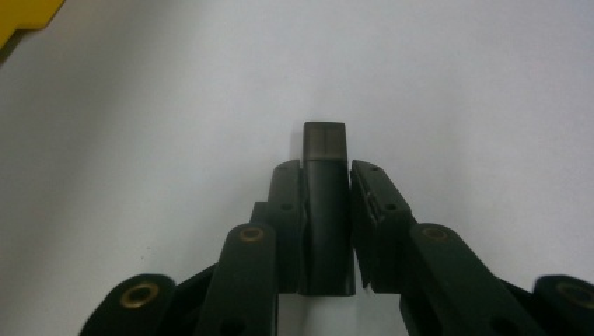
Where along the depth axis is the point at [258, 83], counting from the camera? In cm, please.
12.8 cm
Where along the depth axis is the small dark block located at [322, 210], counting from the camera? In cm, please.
9.0 cm
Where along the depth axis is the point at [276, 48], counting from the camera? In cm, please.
13.4 cm
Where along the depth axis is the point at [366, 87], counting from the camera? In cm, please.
13.1 cm
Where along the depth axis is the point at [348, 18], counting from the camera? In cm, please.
14.3 cm
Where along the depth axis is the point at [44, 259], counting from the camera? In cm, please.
9.9 cm
